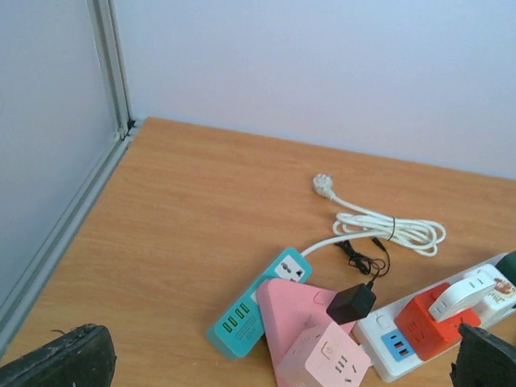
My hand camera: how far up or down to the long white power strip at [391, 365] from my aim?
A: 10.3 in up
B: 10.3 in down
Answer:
B
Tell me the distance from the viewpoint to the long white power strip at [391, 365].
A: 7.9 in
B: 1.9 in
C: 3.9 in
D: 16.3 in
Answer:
D
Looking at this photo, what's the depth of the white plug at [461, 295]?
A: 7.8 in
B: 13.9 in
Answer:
B
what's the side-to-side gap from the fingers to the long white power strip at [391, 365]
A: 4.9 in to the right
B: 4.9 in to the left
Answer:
A
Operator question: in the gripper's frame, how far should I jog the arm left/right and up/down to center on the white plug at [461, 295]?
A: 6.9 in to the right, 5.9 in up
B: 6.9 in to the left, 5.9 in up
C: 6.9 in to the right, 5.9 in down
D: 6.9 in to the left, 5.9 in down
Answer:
C
